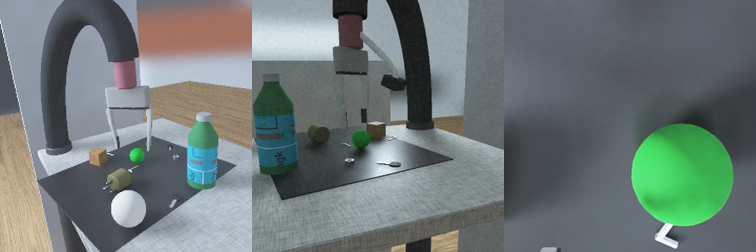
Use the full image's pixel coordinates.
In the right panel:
How much distance lies between the hex key seen at (x=664, y=239) and the ball seen at (x=682, y=174), point to point? A rough figure will do.
Answer:
0.07 metres
How far is the hex key seen at (x=664, y=239) from where the picture was taken? A rough figure will do.
Answer:
0.17 metres
Which is farther from the spot the photo was taken from, the ball seen at (x=682, y=174) or the surface at (x=626, y=132)?
Answer:
the surface at (x=626, y=132)
What is the distance between the camera and the surface at (x=724, y=145)? A rough figure will do.
Answer:
0.15 metres
Distance from camera: which is greater, the surface at (x=639, y=70) or the surface at (x=577, y=225)?
Answer:
the surface at (x=577, y=225)
Quick check: how far is the surface at (x=753, y=22) from the surface at (x=577, y=225)? A rough figure will do.
Answer:
0.13 metres
please estimate depth for the surface at (x=753, y=22)
A rough figure will do.
Answer:
0.13 metres
The surface at (x=522, y=215) is how far from the camera? A rough figure will do.
Answer:
0.17 metres
